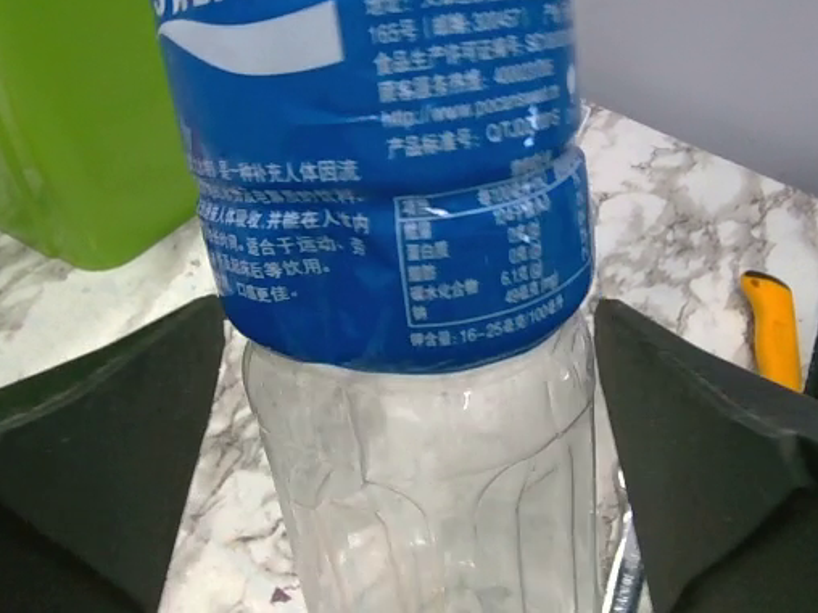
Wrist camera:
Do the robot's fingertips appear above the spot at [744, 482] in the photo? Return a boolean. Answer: True
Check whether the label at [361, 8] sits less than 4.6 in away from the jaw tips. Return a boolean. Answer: True
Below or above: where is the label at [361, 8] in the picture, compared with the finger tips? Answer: Above
